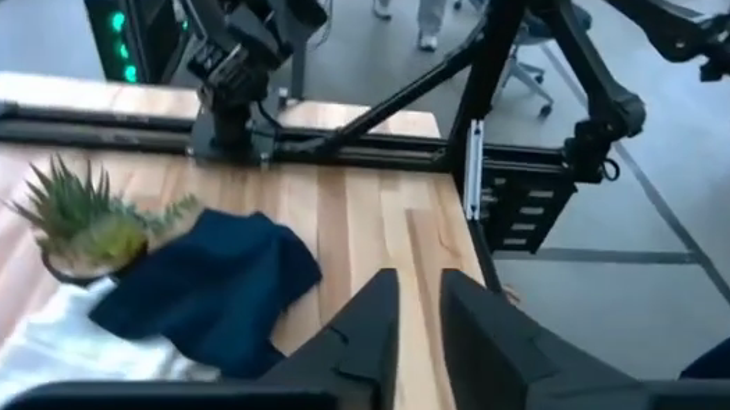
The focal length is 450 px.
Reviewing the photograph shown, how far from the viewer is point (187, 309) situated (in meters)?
0.484

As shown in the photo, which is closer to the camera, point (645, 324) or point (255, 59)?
point (255, 59)

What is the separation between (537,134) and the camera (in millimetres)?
2548

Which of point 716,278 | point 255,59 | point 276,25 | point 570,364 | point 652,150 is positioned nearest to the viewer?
point 570,364

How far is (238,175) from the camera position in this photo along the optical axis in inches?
27.57

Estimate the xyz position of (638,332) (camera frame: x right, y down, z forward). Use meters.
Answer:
(1.053, 0.491, 1.664)

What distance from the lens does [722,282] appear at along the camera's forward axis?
192.1 cm

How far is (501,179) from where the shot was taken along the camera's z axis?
2.590 feet

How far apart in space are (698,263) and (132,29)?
2.605m

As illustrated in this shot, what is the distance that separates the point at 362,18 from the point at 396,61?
2.116 ft

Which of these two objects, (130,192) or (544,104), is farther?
(544,104)

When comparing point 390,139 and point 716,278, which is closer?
point 390,139

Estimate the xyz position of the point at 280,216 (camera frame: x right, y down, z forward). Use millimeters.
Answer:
(-121, 16, 651)

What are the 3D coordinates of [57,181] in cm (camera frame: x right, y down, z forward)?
(-32.5, -2.5, 48.8)

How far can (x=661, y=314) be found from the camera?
1.747 metres

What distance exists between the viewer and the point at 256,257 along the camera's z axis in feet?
1.820

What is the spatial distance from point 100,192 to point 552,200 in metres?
0.708

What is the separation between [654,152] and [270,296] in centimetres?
289.3

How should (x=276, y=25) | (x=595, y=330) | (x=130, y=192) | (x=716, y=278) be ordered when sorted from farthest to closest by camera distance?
1. (x=716, y=278)
2. (x=595, y=330)
3. (x=130, y=192)
4. (x=276, y=25)

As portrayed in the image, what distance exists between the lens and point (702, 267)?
198.0 centimetres

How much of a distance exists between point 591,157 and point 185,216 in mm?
668

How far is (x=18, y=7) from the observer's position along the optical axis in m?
2.821

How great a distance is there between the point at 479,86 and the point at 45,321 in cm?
59.8
